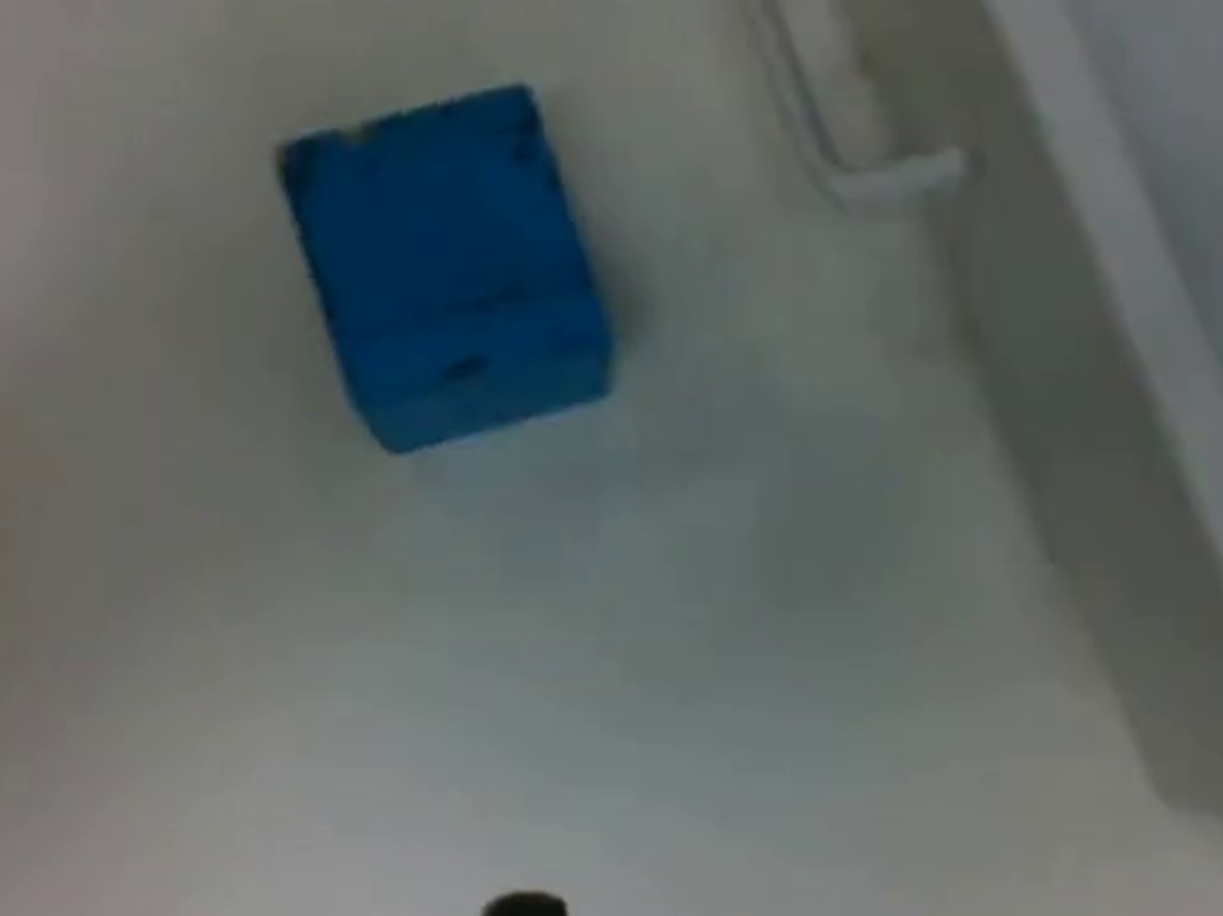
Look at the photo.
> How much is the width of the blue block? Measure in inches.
1.9
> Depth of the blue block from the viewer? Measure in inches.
10.5
